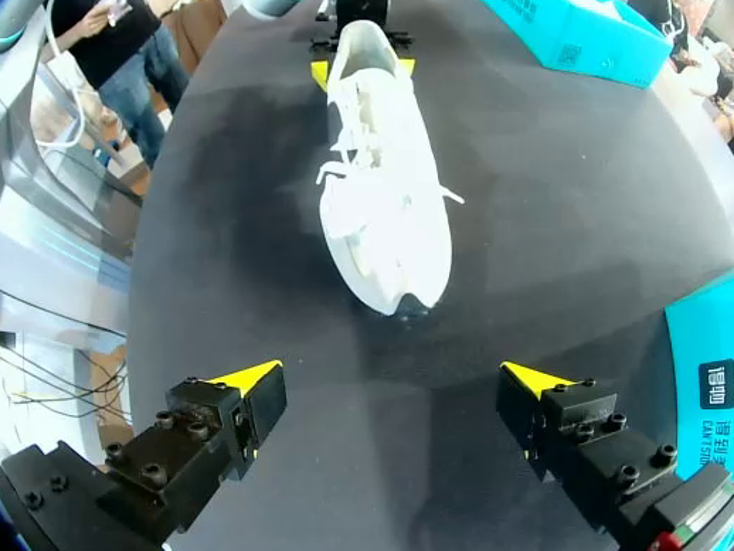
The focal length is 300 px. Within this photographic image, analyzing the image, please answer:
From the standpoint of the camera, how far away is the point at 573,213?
0.264m

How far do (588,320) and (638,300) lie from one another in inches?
3.20

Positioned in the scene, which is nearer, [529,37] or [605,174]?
[605,174]

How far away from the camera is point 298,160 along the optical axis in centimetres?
31.8

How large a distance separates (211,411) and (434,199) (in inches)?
7.94

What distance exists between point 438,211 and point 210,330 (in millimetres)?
244

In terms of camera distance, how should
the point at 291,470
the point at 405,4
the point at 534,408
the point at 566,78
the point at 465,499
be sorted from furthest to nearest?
1. the point at 405,4
2. the point at 566,78
3. the point at 291,470
4. the point at 465,499
5. the point at 534,408

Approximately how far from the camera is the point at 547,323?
236 mm

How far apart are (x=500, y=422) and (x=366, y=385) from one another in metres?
0.122

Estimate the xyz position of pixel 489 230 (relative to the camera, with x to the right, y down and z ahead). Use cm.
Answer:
(11.8, -4.3, 26.9)

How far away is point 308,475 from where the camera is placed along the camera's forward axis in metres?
0.221

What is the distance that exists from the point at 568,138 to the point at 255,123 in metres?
0.420

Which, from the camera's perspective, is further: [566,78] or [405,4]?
[405,4]

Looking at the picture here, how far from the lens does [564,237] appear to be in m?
0.257

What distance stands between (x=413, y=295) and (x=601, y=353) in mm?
205

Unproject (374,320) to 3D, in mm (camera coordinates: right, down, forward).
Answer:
(7, 39, 257)

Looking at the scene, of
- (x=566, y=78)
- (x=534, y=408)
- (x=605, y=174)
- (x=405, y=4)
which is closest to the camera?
(x=534, y=408)

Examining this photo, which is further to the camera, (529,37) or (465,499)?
(529,37)

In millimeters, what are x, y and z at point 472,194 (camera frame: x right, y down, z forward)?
(107, -82, 282)

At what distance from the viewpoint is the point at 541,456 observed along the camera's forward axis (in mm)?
63

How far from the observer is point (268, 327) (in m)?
0.265

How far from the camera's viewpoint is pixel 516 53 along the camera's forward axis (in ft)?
1.160

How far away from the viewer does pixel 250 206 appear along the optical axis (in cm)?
30.6
